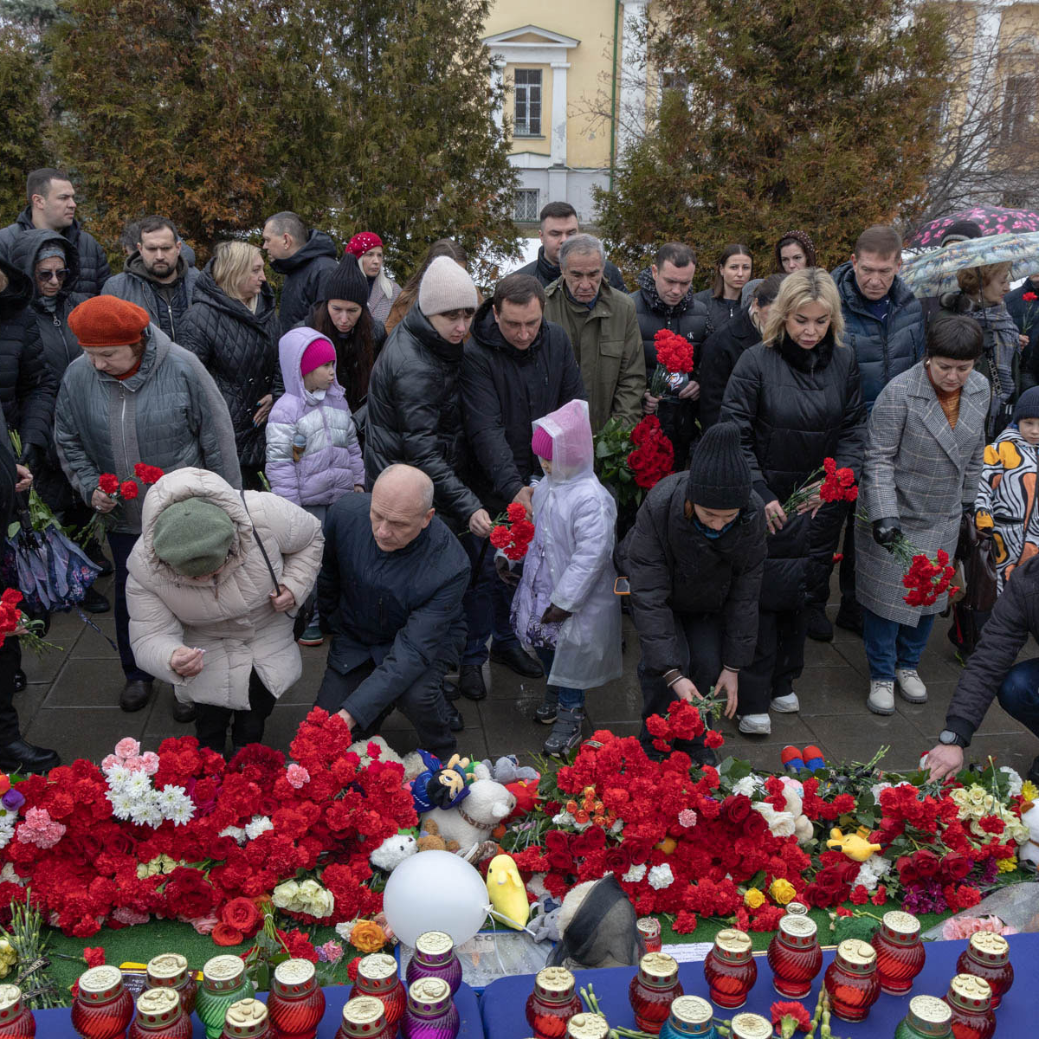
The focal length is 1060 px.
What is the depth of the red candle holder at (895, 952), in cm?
230.9
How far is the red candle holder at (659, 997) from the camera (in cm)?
215.0
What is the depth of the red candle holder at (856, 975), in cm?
221.9
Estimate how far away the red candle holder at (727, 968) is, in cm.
226.8
